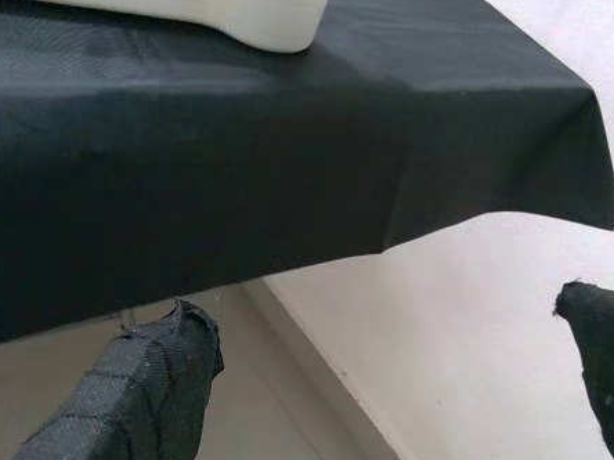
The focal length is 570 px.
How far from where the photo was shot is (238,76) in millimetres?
241

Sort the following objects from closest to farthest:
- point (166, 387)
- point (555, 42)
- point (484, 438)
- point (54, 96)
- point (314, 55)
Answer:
point (166, 387)
point (54, 96)
point (314, 55)
point (555, 42)
point (484, 438)

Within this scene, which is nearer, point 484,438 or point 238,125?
point 238,125

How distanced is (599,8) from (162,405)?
533 mm

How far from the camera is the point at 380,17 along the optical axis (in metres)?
0.358

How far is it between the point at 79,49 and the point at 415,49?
0.192 metres

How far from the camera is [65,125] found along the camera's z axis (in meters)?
0.204

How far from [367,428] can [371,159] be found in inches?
28.39

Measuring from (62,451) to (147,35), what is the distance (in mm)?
206

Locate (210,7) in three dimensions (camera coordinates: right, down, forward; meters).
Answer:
(-0.040, -0.093, 0.246)

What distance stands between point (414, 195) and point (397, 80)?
0.075 meters

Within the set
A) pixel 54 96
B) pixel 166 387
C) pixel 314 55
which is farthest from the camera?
pixel 314 55

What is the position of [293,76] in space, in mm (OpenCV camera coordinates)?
(-5, -68, 257)

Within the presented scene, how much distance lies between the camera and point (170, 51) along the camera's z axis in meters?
0.238

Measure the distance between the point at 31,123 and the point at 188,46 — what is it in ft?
0.248

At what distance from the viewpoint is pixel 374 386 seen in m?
0.882

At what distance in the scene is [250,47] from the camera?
0.861ft

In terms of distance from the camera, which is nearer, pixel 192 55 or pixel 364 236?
pixel 192 55

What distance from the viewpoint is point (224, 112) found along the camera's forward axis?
0.235 m

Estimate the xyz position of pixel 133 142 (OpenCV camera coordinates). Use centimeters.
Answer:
(-6.4, -3.2, 22.0)

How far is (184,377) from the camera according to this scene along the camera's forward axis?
8.9 cm

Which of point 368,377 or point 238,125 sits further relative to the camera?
point 368,377

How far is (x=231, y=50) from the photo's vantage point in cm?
25.5
